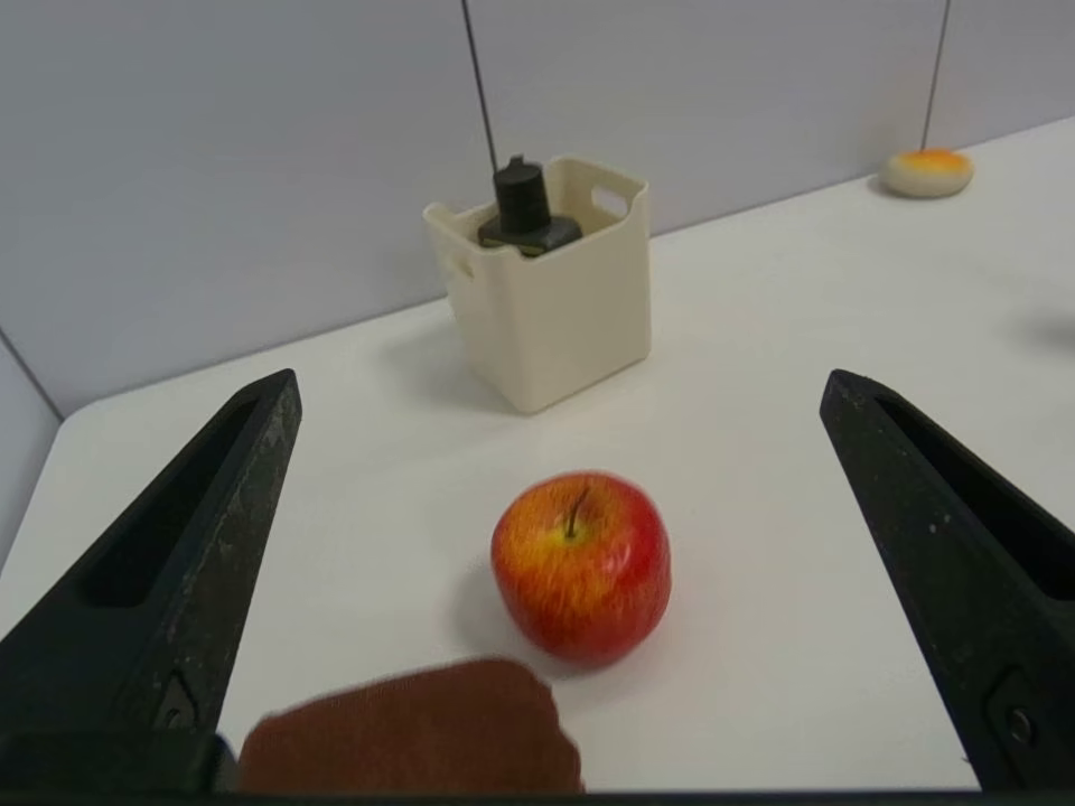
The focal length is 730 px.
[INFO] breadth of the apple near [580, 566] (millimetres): 74
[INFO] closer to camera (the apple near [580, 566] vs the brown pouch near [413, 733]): brown pouch
